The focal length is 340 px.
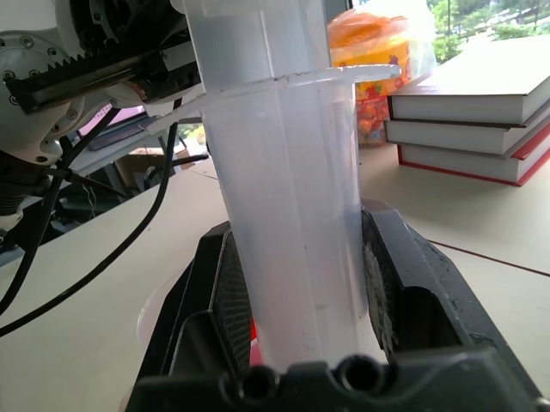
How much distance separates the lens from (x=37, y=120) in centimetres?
18.4

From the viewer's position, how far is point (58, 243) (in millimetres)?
528

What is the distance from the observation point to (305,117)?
0.070m

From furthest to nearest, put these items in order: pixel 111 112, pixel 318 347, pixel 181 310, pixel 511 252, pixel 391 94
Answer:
pixel 391 94
pixel 511 252
pixel 111 112
pixel 318 347
pixel 181 310

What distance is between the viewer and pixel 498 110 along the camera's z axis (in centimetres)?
34.5

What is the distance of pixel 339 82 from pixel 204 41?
0.031 m

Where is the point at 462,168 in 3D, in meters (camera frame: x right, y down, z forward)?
(0.241, -0.048, 0.422)

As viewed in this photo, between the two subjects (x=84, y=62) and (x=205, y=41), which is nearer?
(x=205, y=41)

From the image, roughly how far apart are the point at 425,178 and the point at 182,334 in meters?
0.451

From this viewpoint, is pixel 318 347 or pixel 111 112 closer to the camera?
pixel 318 347

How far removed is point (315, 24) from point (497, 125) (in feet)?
1.181

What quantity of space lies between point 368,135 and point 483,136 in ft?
0.656

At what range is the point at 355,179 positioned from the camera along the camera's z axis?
0.081 m

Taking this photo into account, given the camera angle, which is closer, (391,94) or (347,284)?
(347,284)

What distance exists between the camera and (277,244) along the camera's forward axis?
0.259ft

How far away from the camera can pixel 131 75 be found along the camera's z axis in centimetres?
13.1

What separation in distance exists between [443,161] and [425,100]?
0.088m

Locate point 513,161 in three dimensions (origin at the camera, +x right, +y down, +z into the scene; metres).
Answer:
(0.270, -0.050, 0.372)

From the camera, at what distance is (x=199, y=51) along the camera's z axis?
7.6 cm

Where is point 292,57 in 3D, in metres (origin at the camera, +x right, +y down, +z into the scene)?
(0.005, -0.032, 0.072)

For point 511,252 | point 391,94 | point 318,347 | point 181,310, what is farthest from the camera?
point 391,94

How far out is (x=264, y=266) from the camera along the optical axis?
0.270ft

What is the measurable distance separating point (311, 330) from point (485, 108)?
1.202 ft
